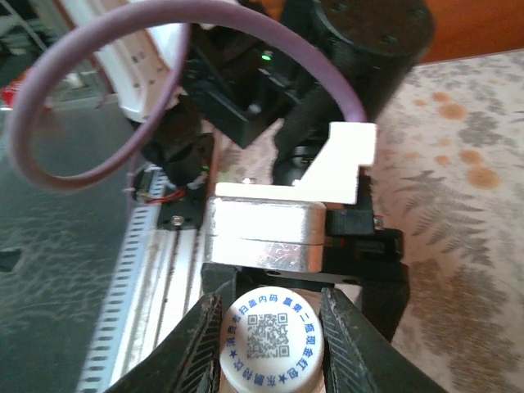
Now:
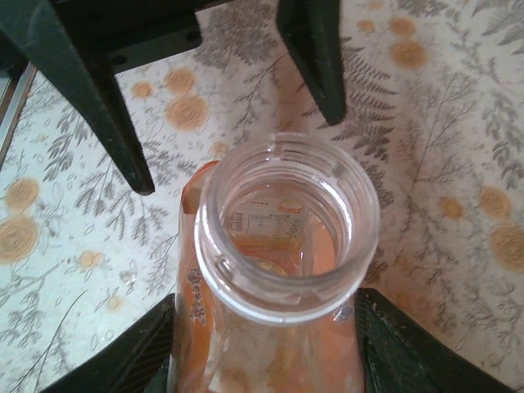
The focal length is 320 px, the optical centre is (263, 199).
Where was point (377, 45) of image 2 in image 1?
[455, 174]
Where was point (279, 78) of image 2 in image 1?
[386, 208]
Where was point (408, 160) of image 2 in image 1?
[510, 264]
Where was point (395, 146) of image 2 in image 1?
[495, 253]
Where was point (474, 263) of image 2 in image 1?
out of view
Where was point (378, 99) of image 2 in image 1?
[469, 216]
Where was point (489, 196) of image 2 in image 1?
out of view
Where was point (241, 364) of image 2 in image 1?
out of view
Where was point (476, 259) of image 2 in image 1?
out of view
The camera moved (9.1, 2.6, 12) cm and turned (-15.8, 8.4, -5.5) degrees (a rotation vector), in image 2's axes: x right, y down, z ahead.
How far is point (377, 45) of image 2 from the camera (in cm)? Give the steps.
Same point in image 1: (455, 174)
Lens distortion: small
With the camera's turn undone = (455, 174) rotated by (15.8, -8.4, 5.5) degrees = (409, 103)
Parallax in y = 103 - 45 = 58 px
Pixels from centre = 103 - 199 = -96 px
Depth = (focal length × move down - pixels from centre × move ahead) / parallax = (320 × 2.6 - (-96) × 12) / 58 = (832 - (-1152)) / 58 = 1984 / 58 = 34.2 cm
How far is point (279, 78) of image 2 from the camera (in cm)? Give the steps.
Same point in image 1: (386, 208)
Lens distortion: small
With the camera's turn undone = (386, 208) rotated by (15.8, -8.4, 5.5) degrees = (340, 129)
Parallax in x = 340 - 279 = 61 px
Pixels from centre = 340 - 263 = 77 px
Depth = (focal length × move right - pixels from centre × move ahead) / parallax = (320 × 9.1 - 77 × 12) / 61 = (2912 - 924) / 61 = 1988 / 61 = 32.6 cm
